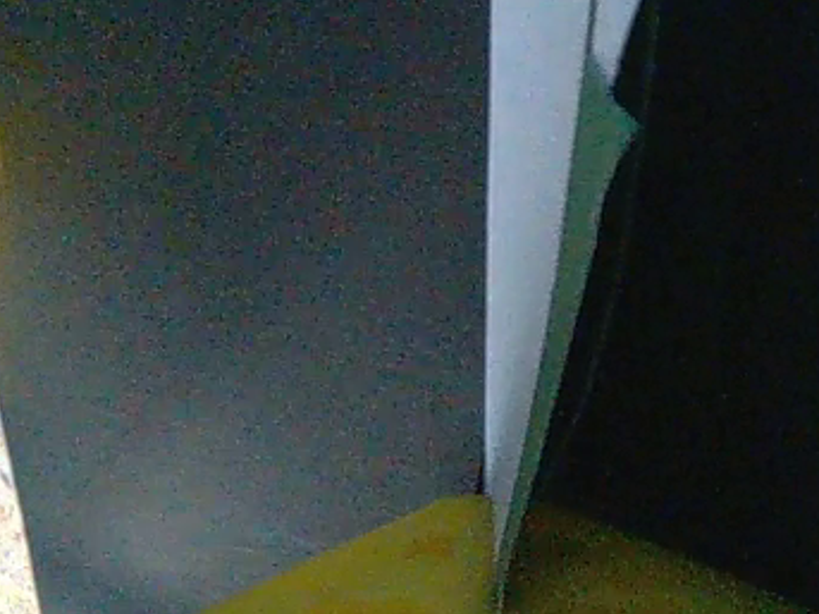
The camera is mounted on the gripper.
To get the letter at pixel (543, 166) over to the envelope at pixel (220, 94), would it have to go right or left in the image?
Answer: left
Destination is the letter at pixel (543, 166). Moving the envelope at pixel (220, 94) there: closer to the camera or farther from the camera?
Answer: closer
